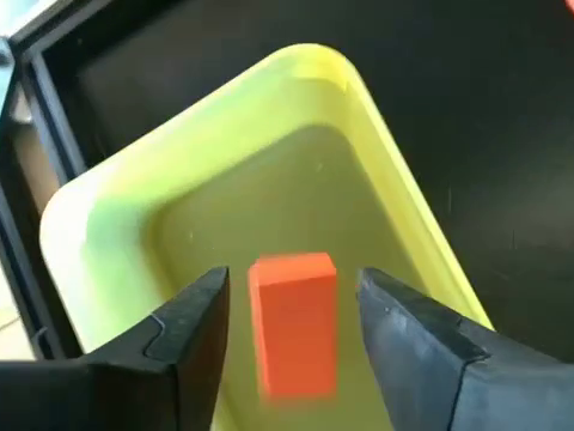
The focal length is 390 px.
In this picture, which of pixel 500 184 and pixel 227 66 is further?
pixel 227 66

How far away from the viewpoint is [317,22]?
190mm

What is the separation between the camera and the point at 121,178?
0.467 feet

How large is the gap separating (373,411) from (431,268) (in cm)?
7.2

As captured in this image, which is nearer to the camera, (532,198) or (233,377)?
(532,198)

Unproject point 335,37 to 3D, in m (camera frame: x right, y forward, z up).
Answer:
(0.023, 0.188, 0.085)

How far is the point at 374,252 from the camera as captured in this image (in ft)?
0.591

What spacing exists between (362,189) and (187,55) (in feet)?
0.385

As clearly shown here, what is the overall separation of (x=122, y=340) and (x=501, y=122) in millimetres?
174

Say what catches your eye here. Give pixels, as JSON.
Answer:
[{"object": "orange-red block", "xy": [293, 321]}]

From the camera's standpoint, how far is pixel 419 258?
0.172 metres

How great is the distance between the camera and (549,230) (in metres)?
0.168

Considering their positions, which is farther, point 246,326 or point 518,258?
point 246,326

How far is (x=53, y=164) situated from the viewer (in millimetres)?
200

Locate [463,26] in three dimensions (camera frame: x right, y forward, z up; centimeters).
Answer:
(7.8, 17.6, 8.3)

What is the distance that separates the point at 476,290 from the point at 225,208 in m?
0.121

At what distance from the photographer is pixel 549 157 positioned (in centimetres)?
16.9

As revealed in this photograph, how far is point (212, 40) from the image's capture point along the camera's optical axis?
0.202 metres
